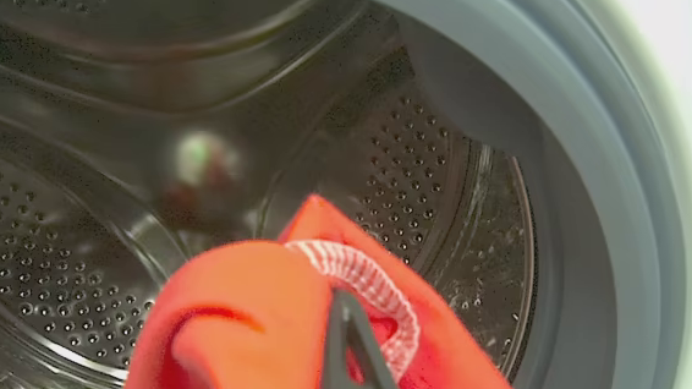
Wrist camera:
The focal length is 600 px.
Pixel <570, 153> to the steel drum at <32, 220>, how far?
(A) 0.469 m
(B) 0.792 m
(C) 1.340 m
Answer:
A
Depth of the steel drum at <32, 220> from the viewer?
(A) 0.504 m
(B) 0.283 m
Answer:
A
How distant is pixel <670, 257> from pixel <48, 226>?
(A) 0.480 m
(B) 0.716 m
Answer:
A
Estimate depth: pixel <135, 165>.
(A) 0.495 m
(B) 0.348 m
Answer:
A
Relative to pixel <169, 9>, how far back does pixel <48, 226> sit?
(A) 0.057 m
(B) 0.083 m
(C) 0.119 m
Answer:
B
